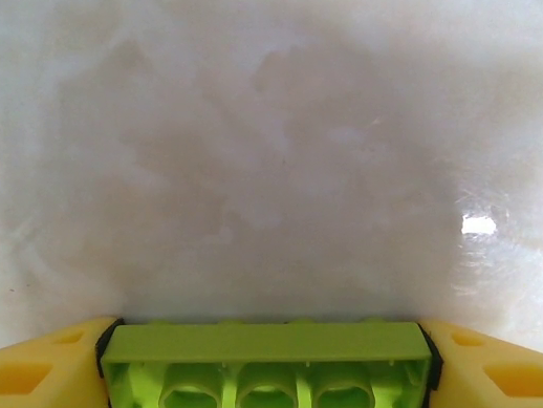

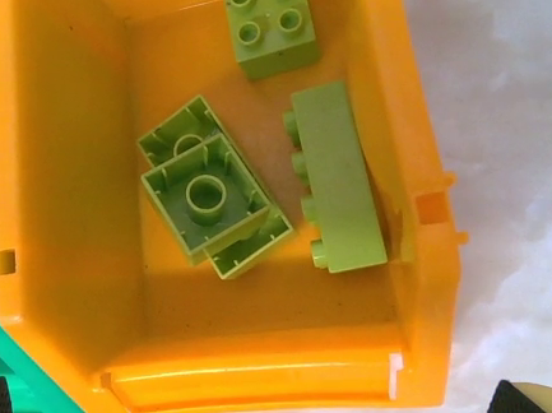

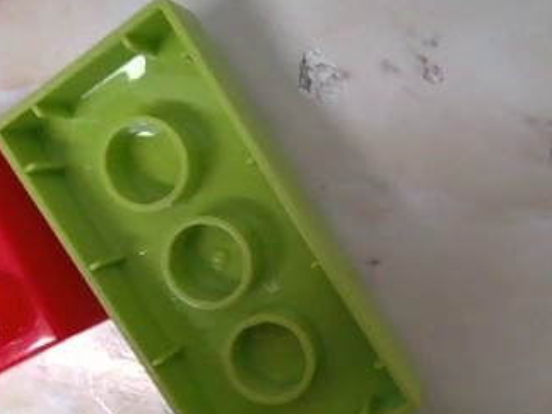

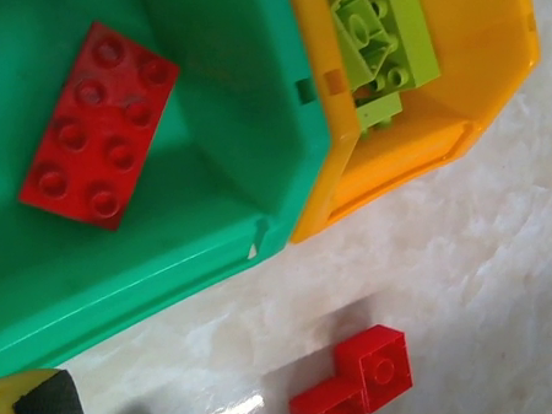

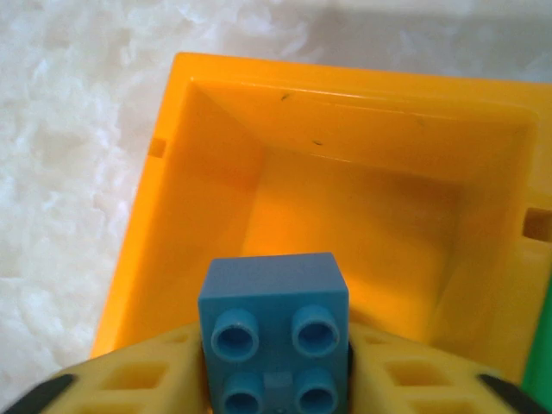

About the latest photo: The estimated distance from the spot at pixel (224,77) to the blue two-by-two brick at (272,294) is 7.7 cm.
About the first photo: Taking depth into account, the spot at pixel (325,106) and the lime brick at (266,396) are 5.9 cm apart.
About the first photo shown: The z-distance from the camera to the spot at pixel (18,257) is 8.2 cm.
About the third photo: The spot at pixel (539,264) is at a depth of 9.5 cm.
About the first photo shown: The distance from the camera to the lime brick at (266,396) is 8.5 cm.
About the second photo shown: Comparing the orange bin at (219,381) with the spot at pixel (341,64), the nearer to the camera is the orange bin at (219,381).
